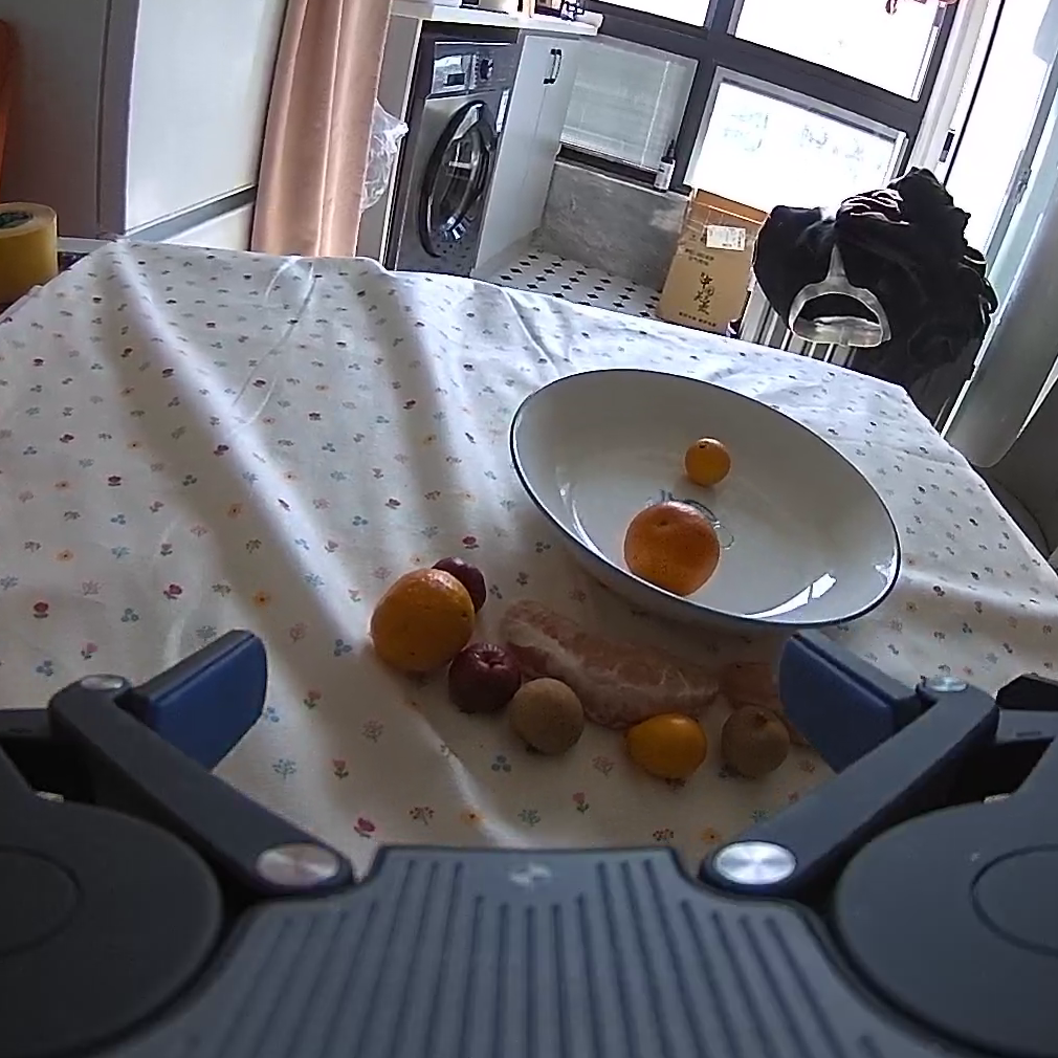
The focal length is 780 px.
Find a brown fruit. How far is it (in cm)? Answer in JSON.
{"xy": [544, 710], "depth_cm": 26.6}
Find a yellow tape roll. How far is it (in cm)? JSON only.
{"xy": [2, 246], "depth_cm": 42.8}
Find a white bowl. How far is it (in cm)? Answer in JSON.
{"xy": [811, 549], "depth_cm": 40.0}
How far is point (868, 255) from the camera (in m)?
1.220
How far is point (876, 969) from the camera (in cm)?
4.4
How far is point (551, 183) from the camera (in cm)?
284.8
